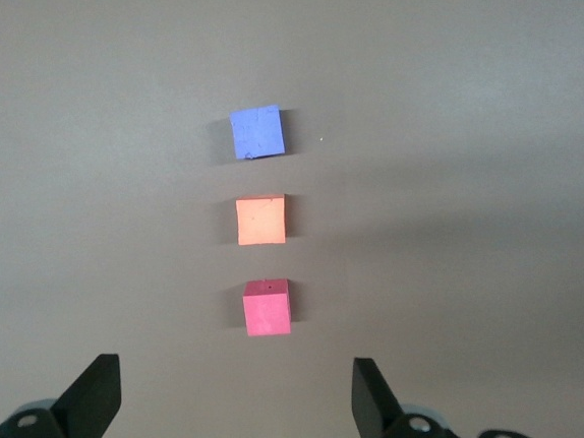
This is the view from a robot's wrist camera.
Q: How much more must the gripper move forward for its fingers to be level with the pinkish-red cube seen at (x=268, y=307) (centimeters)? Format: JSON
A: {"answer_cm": 36.6}
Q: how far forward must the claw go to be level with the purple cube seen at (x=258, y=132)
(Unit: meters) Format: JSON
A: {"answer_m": 0.339}
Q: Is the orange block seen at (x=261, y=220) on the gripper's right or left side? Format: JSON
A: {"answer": "right"}
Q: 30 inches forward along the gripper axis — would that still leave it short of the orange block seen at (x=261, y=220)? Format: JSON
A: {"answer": false}
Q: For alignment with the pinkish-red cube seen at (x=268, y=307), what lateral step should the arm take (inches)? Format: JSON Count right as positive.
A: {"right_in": 0.7}
